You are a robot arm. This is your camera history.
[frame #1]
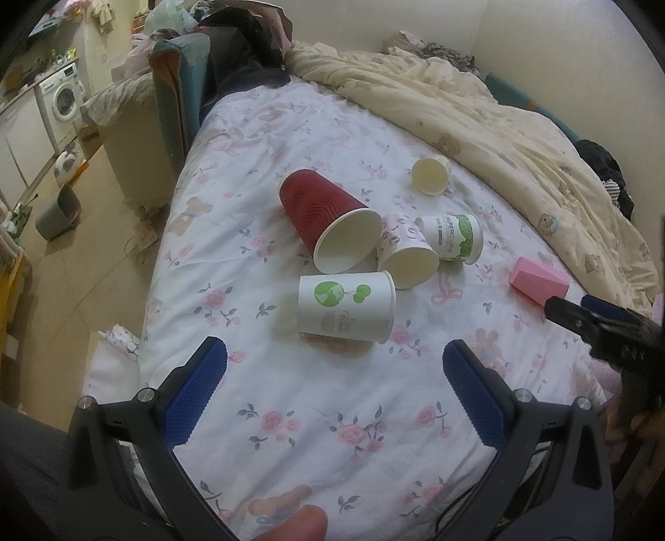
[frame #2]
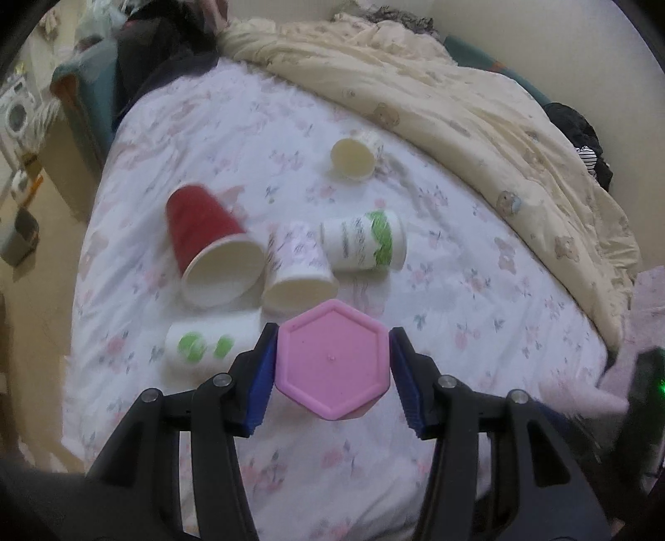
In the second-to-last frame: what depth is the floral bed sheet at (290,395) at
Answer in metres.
About 0.204 metres.
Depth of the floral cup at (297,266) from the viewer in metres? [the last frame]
About 0.214 metres from the camera.
